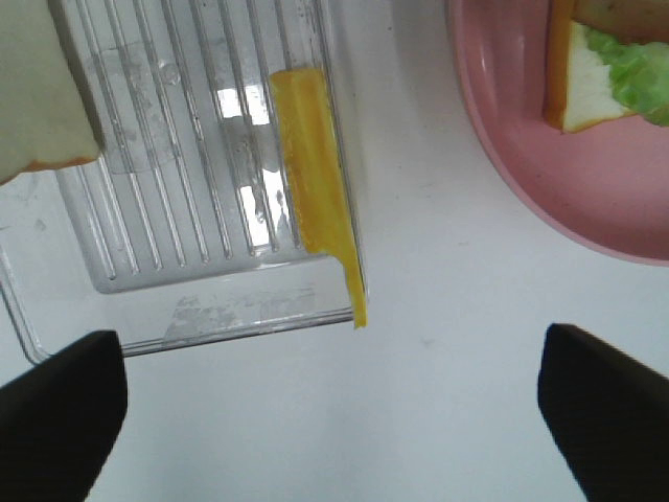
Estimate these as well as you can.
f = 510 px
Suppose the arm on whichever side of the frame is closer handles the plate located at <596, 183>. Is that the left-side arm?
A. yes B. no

B. no

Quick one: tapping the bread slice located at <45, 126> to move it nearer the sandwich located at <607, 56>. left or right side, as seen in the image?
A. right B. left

B. left

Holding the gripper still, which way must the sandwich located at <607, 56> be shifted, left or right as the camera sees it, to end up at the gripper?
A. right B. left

B. left

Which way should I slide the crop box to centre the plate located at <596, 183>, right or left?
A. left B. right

B. right

